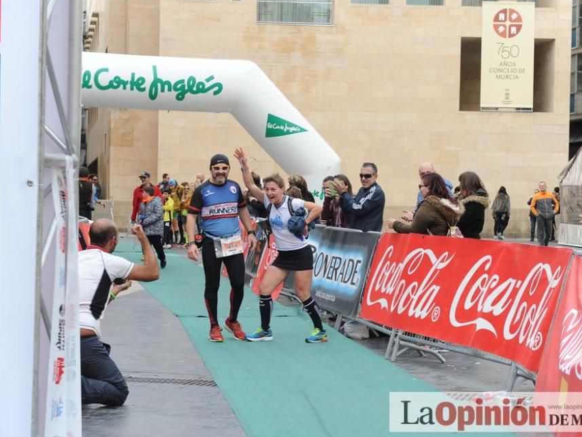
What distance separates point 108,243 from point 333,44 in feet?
80.9

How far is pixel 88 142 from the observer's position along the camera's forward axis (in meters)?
56.6

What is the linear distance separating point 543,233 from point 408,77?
27.2ft

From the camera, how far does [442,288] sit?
26.1 feet

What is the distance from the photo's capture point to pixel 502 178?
99.4 feet

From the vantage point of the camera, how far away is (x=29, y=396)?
11.9ft

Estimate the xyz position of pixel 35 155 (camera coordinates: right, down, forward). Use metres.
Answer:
(-1.04, -0.26, 3.59)

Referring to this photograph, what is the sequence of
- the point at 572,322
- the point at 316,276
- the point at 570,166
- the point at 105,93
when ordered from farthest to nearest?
the point at 570,166 > the point at 105,93 > the point at 316,276 > the point at 572,322

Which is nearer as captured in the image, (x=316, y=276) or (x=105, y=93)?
(x=316, y=276)

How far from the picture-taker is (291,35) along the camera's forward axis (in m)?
29.8

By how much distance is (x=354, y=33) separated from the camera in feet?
98.0

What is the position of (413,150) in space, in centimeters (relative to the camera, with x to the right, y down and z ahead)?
(419, -233, 2998)

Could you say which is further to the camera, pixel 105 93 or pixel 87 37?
pixel 87 37

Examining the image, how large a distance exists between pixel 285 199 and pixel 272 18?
843 inches

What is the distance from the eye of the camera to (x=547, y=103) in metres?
31.3

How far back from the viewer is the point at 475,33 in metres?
30.2

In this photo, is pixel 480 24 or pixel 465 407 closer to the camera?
pixel 465 407

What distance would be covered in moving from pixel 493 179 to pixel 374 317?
22.0 metres

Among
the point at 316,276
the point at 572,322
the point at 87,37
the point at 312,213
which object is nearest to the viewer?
the point at 572,322

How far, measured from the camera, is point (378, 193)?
10070 mm

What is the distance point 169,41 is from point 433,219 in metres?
22.3

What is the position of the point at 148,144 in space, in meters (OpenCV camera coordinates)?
(-5.12, -2.67, 31.71)

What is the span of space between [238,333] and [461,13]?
76.5 ft
